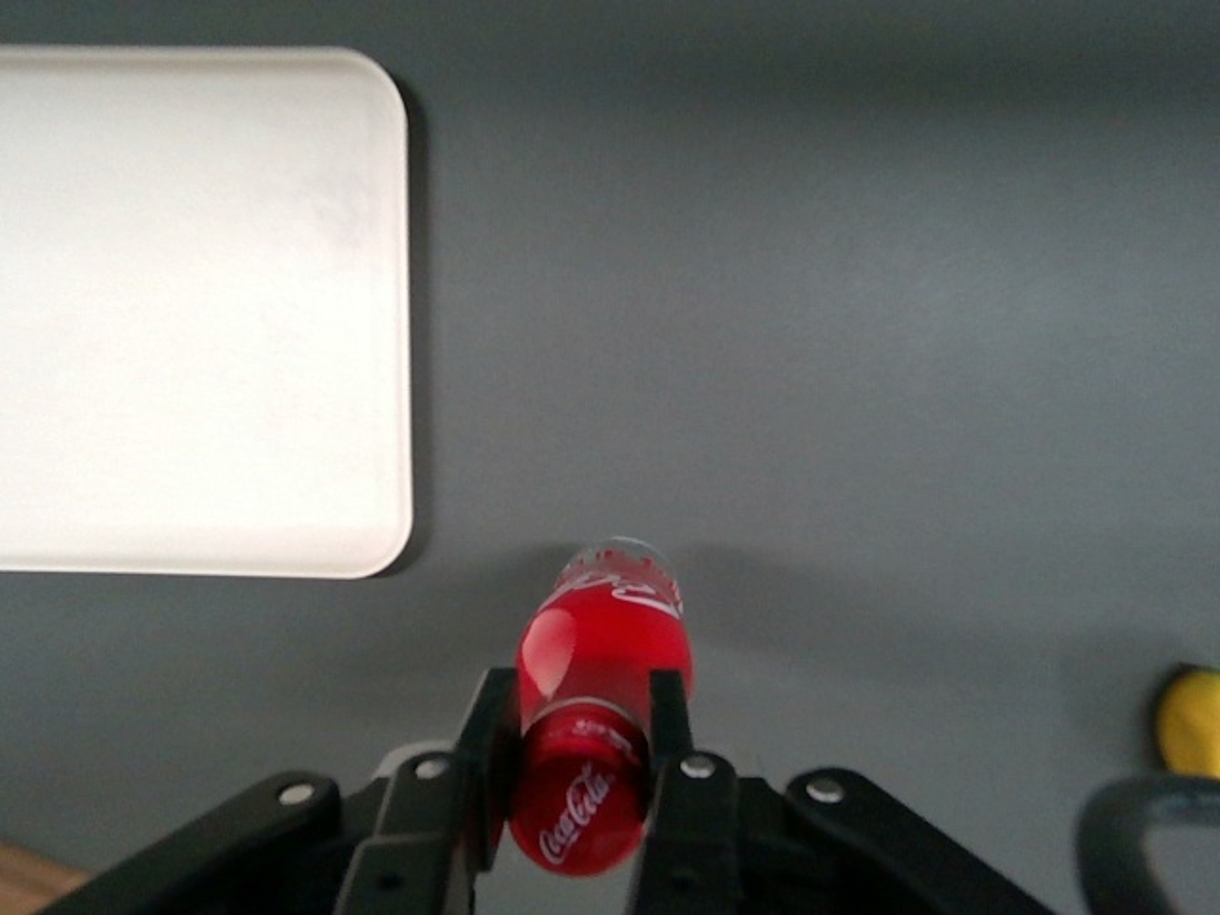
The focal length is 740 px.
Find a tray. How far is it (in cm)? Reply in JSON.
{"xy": [189, 305], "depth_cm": 38.3}
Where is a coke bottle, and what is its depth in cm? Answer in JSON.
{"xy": [597, 721], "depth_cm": 14.4}
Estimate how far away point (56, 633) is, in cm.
40.4
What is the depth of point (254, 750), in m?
0.408
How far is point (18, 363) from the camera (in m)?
0.388
